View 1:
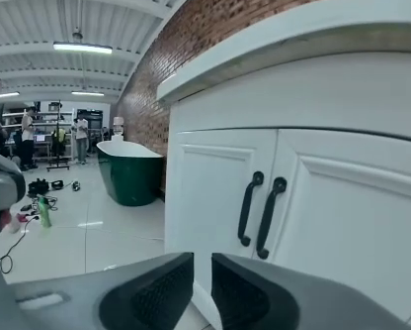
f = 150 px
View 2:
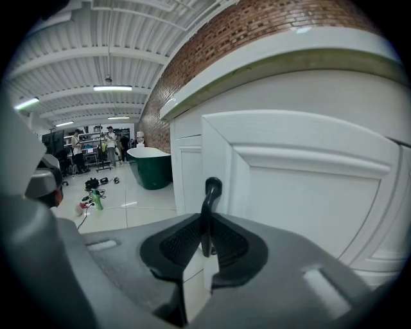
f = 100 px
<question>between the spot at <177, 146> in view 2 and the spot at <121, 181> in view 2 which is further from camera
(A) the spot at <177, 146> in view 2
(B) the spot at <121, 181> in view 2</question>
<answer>(B) the spot at <121, 181> in view 2</answer>
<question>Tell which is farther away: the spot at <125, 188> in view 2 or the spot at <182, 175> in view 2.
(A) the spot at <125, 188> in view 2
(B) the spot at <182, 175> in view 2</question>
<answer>(A) the spot at <125, 188> in view 2</answer>
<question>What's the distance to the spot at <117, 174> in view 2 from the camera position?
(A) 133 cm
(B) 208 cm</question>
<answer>(B) 208 cm</answer>
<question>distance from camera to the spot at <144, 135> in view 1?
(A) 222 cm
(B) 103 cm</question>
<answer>(A) 222 cm</answer>
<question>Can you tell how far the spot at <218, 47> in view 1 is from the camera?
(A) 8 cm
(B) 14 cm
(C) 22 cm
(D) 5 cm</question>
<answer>(C) 22 cm</answer>
